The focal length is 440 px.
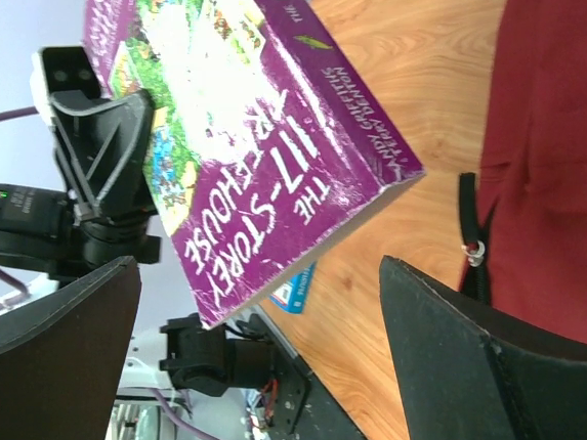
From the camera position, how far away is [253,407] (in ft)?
2.000

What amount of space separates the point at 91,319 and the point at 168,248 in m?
0.733

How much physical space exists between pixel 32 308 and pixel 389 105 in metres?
0.452

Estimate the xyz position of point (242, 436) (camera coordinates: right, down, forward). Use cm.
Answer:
(-7.5, 31.4, 63.4)

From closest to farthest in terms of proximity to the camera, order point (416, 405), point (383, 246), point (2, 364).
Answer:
point (2, 364) → point (416, 405) → point (383, 246)

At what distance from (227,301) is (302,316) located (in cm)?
38.0

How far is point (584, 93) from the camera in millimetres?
236

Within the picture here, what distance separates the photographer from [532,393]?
0.223 feet

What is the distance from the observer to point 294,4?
0.150 m

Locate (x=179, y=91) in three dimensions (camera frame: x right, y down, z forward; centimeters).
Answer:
(-5.0, -5.7, 19.0)

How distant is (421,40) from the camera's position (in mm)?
465

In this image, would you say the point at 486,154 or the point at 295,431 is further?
the point at 295,431

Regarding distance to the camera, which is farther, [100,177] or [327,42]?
[100,177]

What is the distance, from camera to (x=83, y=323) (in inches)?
3.95

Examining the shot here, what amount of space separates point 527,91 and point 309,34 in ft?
0.733

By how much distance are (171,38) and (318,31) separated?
0.073m

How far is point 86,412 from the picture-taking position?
103mm

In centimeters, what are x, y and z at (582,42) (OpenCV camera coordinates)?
(15.3, -9.5, 24.4)

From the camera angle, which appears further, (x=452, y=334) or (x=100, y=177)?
(x=100, y=177)

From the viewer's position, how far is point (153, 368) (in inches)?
19.72

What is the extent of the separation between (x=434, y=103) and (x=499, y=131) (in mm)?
111

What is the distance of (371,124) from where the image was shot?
0.137m

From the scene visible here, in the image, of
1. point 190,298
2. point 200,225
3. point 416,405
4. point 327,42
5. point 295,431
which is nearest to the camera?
point 416,405
